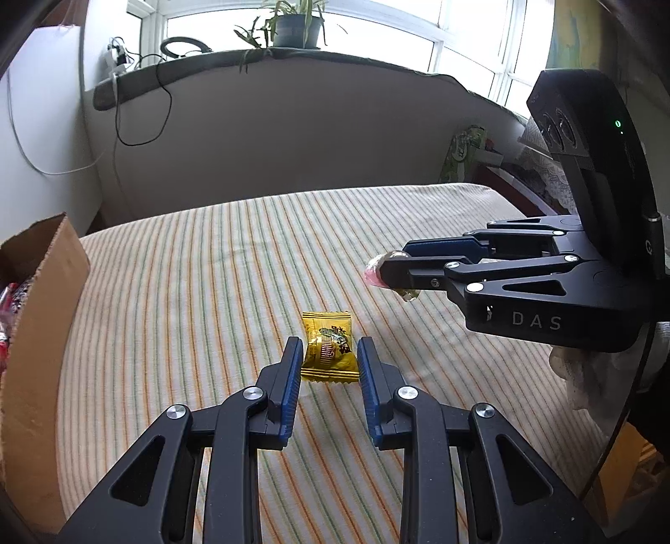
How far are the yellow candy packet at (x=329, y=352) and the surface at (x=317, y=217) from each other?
about 16.7cm
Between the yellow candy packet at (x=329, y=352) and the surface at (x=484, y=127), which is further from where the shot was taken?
the surface at (x=484, y=127)
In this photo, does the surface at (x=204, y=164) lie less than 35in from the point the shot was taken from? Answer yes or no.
yes
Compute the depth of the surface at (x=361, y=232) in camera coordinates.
about 24.7cm
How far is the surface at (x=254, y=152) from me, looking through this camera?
about 56.8cm
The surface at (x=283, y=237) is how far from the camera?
about 22.9cm
